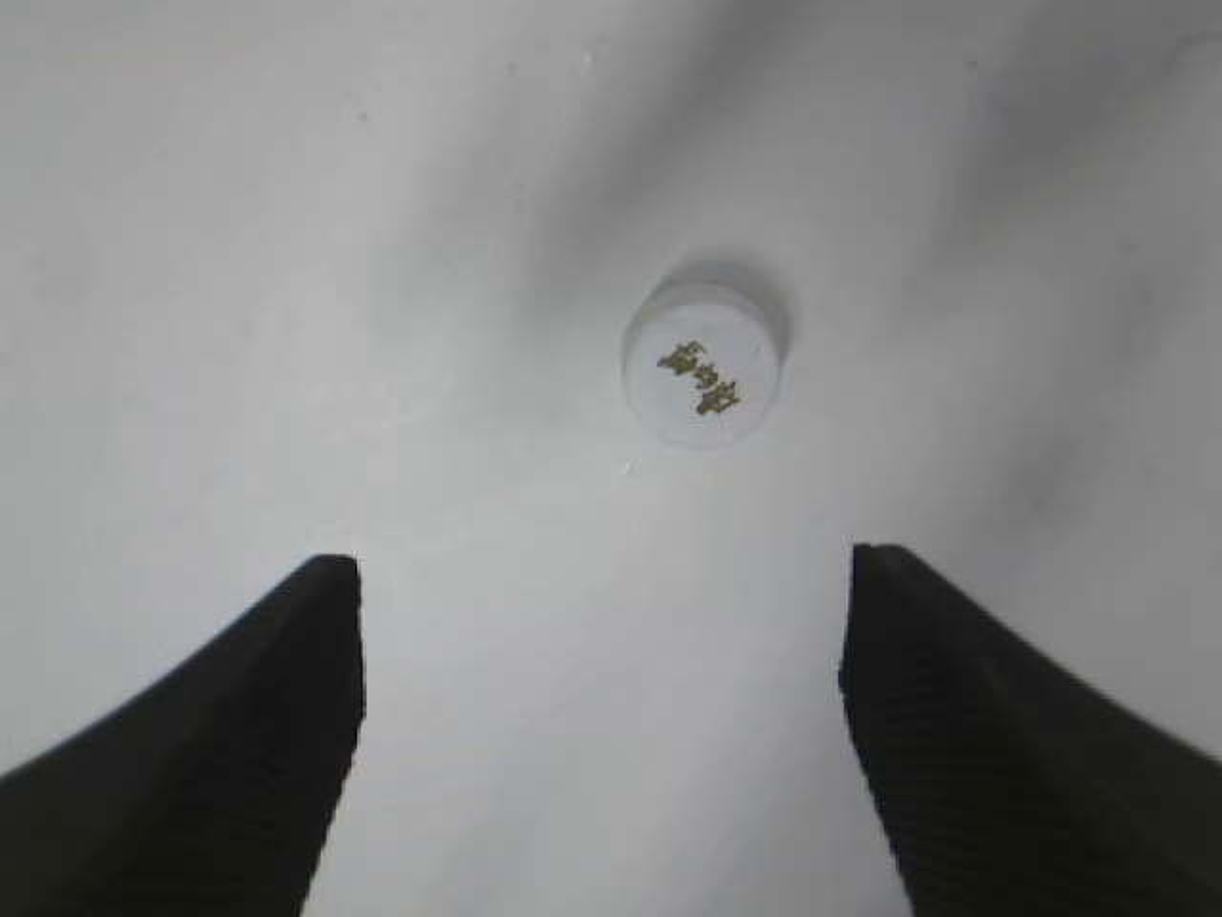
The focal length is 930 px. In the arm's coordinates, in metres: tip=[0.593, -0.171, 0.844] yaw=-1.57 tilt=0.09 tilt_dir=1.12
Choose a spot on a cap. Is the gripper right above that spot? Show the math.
Cap: at (703, 365)
Where the gripper would land: (627, 433)
Error right in the picture ≈ 0.014 m
Error up in the picture ≈ 0.018 m
Picture right, in the arm's axes = (cos(yaw), sin(yaw)) = (cos(-1.57), sin(-1.57)) = (0.001, -1.000)
Picture up, in the arm's axes = (-sin(yaw), cos(yaw)) = (1.000, 0.001)
Move = error right · picture right + error up · picture up = 0.014 · (0.001, -1.000) + 0.018 · (1.000, 0.001) = (0.018, -0.014) m
Goal = tip + move = (0.593, -0.171) + (0.018, -0.014) = (0.611, -0.185) m
Distance to move = √(0.018² + (-0.014)²) = 0.023 m
Lined up (within 0.02 m)? 0.023 ≥ 0.02, so no
